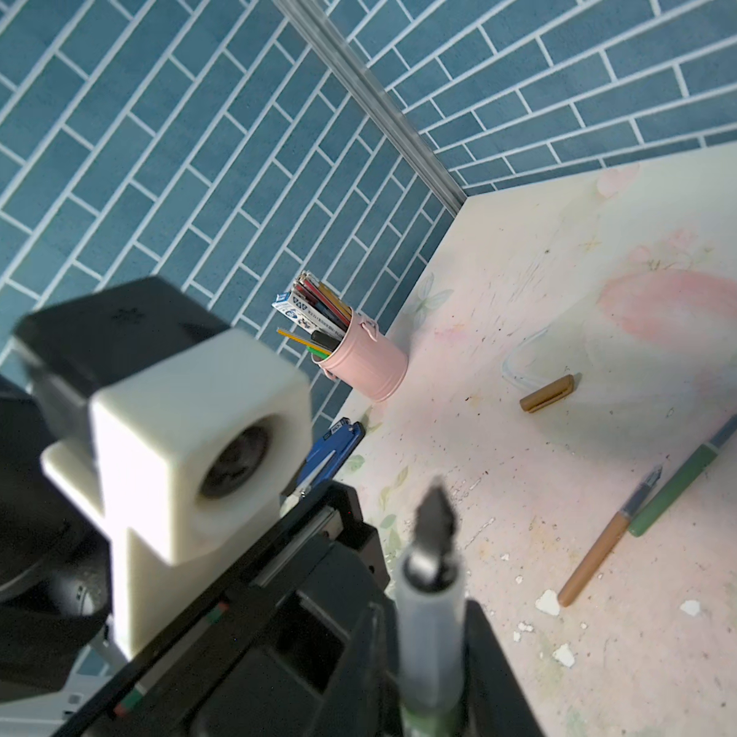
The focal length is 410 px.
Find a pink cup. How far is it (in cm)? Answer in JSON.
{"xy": [366, 362], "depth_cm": 59.2}
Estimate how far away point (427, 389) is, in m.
0.577
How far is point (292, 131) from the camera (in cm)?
64.4
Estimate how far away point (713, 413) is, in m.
0.316
